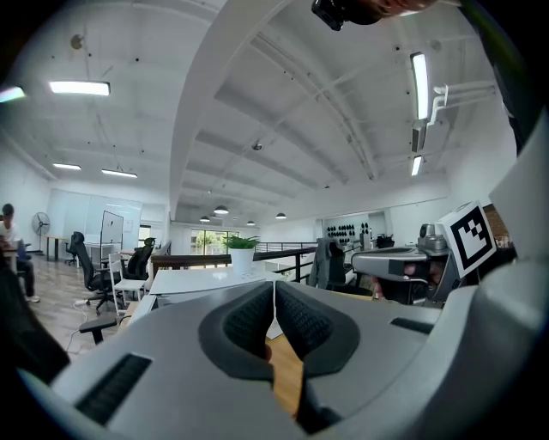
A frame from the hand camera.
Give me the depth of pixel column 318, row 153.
roughly 3.76 m
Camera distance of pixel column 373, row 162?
roughly 3.77 m
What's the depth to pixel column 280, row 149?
roughly 3.63 m
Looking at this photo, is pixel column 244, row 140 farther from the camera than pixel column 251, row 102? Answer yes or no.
yes
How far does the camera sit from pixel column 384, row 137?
roughly 2.52 m
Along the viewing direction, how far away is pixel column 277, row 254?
roughly 1.52 m
